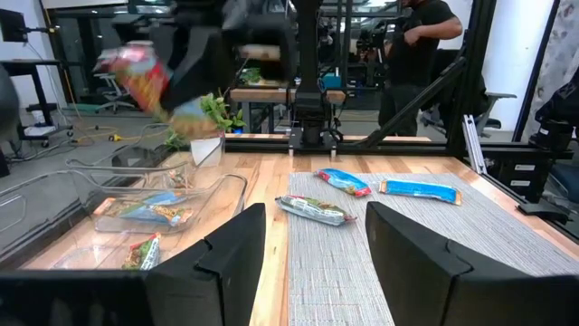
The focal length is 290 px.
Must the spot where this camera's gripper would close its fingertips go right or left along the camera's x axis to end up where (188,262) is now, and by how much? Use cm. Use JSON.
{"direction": "left", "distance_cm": 3.3}

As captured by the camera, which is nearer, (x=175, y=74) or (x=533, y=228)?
(x=175, y=74)

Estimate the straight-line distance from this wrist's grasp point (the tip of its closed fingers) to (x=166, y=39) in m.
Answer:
0.237

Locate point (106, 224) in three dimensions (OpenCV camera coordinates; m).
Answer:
(-0.277, 0.087, 0.433)

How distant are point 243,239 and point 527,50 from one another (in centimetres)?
385.0

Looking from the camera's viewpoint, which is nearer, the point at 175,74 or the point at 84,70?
the point at 175,74

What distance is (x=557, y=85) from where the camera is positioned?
241.4 cm

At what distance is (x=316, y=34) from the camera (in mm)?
621

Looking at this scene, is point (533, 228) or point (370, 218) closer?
point (370, 218)

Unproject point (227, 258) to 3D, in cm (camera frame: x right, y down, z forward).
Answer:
(-1.4, 2.1, 6.5)

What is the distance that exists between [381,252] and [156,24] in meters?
0.293

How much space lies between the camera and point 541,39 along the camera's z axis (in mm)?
2724

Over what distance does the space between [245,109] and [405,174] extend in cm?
161.2

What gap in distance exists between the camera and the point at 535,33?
110.33 inches

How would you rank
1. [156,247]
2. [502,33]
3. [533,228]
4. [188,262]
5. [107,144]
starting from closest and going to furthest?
[188,262], [156,247], [533,228], [502,33], [107,144]

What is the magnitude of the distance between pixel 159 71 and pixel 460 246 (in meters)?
0.232

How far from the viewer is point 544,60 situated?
2.610 m

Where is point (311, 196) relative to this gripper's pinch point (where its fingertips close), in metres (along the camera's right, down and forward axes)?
(0.026, 0.036, 0.425)

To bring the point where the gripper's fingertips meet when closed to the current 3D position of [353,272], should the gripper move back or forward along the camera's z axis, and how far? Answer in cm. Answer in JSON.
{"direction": "forward", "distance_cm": 23.6}

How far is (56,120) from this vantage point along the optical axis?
4.384m

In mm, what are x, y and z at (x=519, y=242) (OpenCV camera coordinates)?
(316, 106, 402)

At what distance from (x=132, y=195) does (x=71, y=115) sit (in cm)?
554.9

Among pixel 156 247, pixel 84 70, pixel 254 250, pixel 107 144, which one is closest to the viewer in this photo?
pixel 254 250

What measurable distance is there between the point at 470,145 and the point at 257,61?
0.602 metres

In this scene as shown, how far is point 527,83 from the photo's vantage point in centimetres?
287.6

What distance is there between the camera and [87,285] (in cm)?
3.5

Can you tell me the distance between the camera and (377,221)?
0.093 metres
